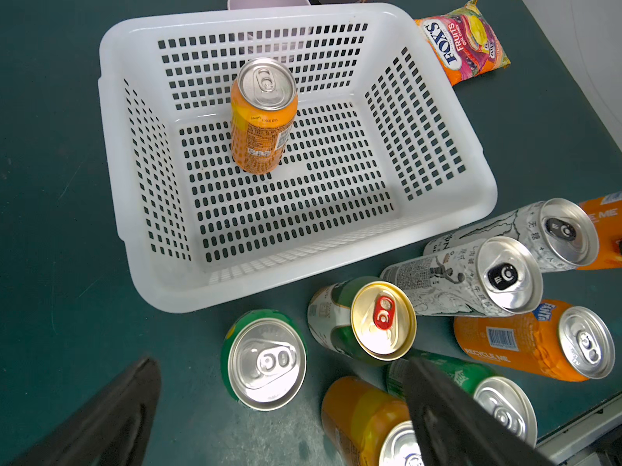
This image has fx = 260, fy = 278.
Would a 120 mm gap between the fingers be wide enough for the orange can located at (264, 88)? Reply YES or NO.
YES
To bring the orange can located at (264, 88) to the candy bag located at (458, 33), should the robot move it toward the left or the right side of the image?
Right
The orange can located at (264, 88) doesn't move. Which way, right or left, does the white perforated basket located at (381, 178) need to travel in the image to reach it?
Left
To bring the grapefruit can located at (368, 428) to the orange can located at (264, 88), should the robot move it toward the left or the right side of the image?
Left
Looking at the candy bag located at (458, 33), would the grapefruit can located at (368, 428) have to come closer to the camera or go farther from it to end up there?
Farther
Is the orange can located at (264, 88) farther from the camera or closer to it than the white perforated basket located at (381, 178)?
Closer
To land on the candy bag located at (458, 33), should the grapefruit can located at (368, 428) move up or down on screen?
Up
